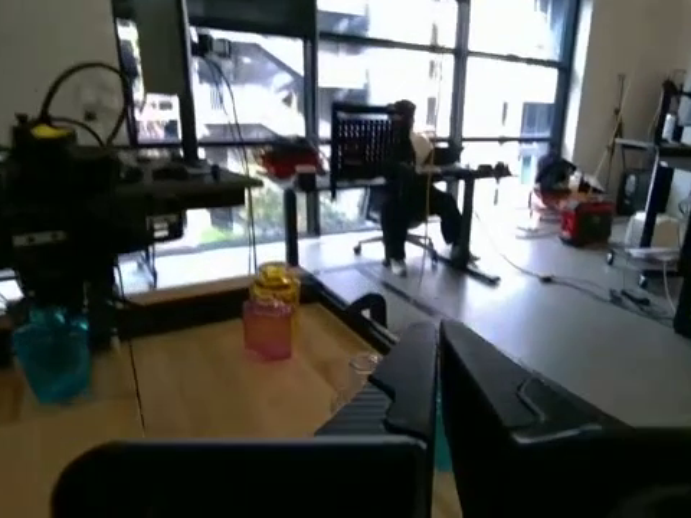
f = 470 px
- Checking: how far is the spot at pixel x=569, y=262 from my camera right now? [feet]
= 12.3
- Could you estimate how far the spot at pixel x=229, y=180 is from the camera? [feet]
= 3.8
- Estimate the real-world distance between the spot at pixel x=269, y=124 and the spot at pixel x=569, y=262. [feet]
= 8.7
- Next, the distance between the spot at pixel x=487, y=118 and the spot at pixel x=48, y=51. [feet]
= 12.2
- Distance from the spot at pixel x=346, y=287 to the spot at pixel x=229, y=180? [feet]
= 7.4
